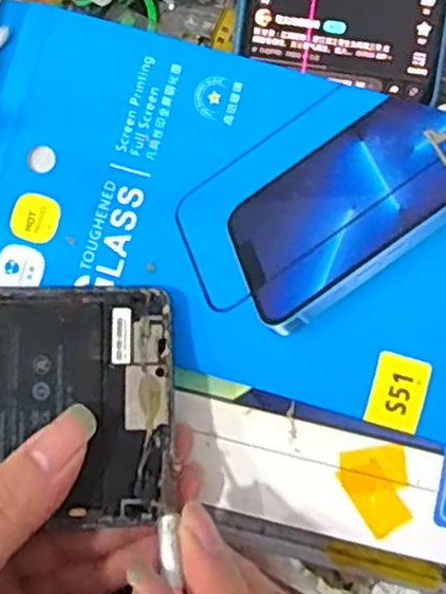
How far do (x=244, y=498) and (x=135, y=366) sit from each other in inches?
2.48

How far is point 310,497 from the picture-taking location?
26.7 cm

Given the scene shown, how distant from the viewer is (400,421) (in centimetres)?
26.3

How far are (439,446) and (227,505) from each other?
7.7cm

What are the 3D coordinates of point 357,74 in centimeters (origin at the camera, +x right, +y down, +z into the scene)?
(5.2, -8.5, 26.4)

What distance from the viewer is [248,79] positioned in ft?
0.834

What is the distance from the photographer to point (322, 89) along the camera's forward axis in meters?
0.257

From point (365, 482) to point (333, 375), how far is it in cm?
3.9

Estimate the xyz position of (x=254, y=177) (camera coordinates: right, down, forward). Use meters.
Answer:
(0.011, -0.044, 0.256)

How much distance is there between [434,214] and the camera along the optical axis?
25.7 centimetres

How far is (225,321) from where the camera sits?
0.258 metres

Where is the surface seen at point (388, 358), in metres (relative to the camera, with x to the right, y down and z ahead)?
(0.058, 0.020, 0.261)

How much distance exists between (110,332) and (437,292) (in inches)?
4.56

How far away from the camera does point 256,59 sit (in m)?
0.257

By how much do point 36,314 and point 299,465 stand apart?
0.350 feet

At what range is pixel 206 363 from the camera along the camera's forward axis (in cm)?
26.0

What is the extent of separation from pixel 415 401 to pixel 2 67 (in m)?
0.192

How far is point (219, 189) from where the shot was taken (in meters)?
0.256
